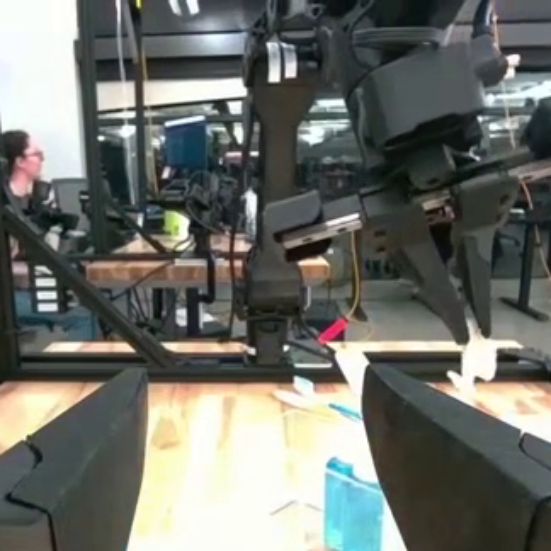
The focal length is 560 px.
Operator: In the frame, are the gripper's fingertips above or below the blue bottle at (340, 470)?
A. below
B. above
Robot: B
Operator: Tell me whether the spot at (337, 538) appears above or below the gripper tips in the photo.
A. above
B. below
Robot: B
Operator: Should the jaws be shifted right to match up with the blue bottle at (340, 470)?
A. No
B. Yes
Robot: B
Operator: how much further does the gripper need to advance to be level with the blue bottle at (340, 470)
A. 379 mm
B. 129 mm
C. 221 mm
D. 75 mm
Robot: C
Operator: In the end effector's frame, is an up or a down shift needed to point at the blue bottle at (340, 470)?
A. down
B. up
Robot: A
